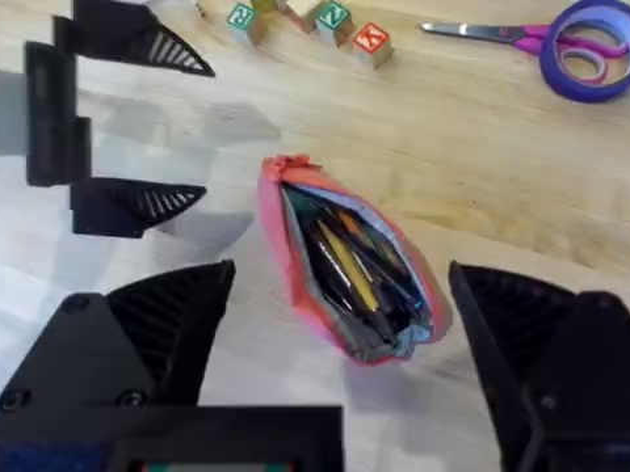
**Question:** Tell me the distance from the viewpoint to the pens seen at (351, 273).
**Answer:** About 437 mm.

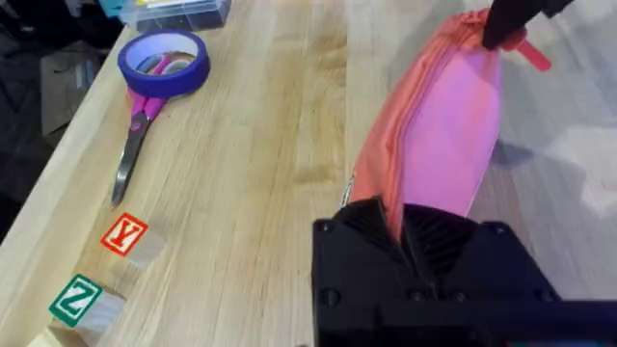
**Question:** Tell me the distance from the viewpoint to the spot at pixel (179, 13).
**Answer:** About 451 mm.

